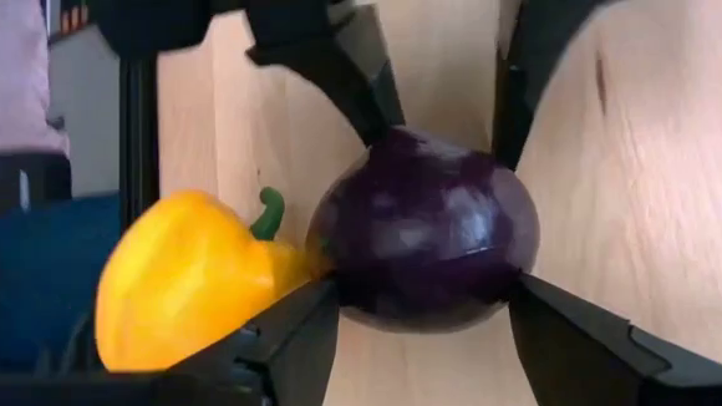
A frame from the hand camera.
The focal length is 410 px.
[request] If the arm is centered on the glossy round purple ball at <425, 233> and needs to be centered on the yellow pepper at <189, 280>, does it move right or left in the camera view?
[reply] left
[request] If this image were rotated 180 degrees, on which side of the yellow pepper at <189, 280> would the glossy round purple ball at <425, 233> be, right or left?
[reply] left
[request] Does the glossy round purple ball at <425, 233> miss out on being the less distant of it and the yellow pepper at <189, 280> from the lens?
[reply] no
